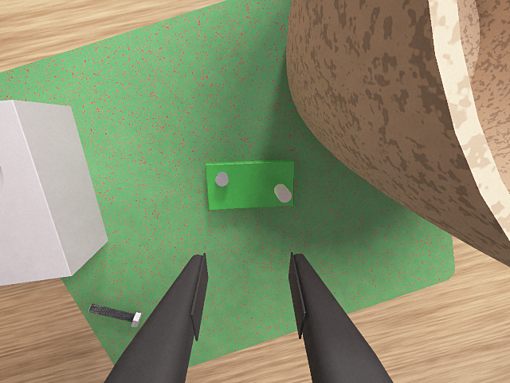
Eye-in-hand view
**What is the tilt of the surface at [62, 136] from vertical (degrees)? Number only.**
0

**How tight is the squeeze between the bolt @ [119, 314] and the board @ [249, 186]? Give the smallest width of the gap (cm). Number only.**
12

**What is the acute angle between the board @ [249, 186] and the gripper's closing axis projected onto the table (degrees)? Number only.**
2

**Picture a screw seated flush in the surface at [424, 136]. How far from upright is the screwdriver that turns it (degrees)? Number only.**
89

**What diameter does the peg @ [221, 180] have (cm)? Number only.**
1

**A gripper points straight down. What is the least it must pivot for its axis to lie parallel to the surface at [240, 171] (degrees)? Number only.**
90

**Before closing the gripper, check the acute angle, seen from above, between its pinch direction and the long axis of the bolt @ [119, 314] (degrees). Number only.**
21

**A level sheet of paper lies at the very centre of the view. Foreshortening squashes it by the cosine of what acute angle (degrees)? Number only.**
16

